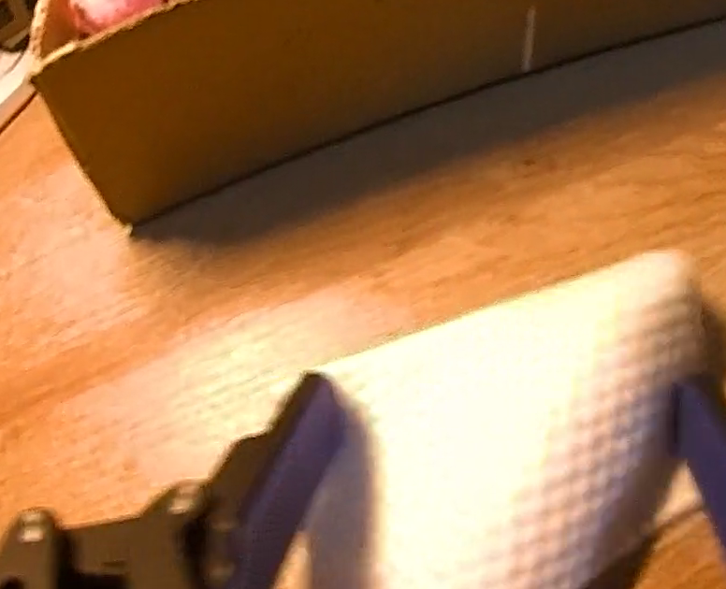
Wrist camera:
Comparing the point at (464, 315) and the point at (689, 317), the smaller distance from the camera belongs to the point at (689, 317).
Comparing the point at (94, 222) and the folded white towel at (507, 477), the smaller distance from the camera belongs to the folded white towel at (507, 477).
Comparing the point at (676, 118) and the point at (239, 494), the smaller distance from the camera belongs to the point at (239, 494).
